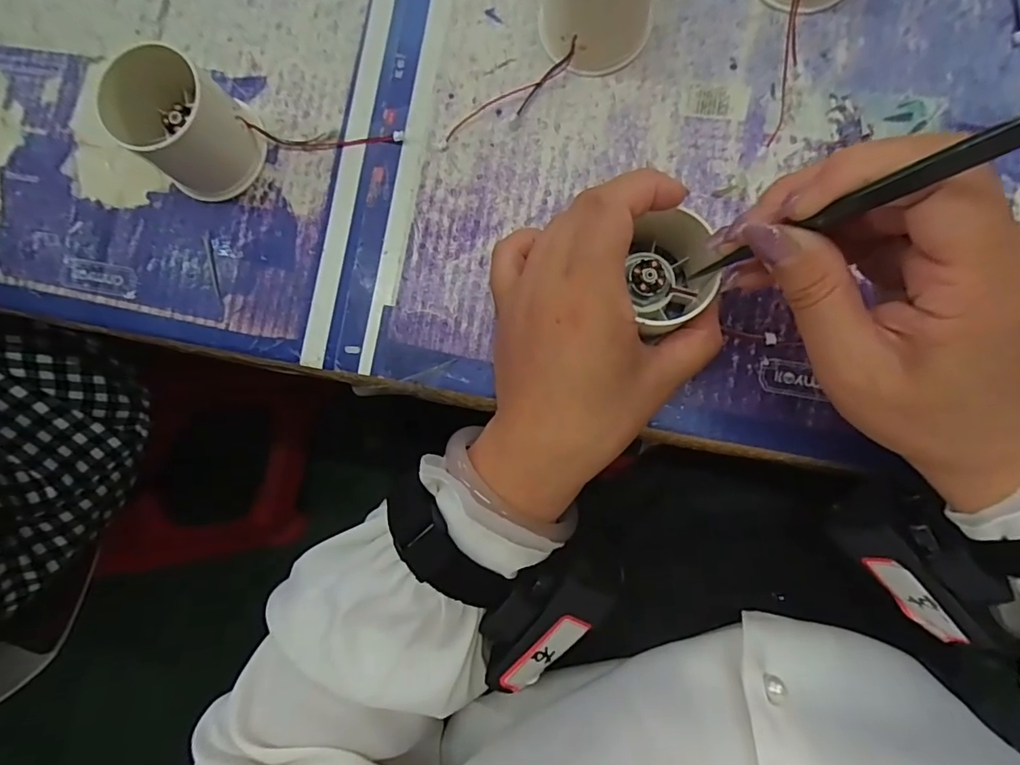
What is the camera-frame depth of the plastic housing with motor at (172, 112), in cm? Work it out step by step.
Edge pixels: (108, 66), (256, 178)
Physical size across the view ≈ 9.2 cm
Size in the image = √((256 − 108)² + (178 − 66)²) = 186 px
Focal length ≈ 530 px
Distance = focal length × physical size / size in the image = 530 × 9.2 / 186 = 26.2 cm
